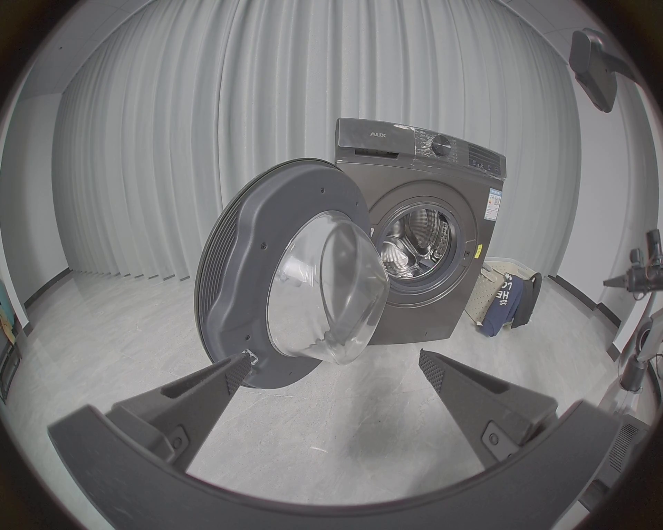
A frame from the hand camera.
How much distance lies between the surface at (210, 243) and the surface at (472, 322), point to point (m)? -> That's roughly 1.235 m.
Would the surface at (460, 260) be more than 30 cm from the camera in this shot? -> Yes
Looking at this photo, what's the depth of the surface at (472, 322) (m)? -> Approximately 0.861 m.
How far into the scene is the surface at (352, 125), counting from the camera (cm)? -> Around 39.9 cm.
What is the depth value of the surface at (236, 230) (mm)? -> 189 mm from the camera.
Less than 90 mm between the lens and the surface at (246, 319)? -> No
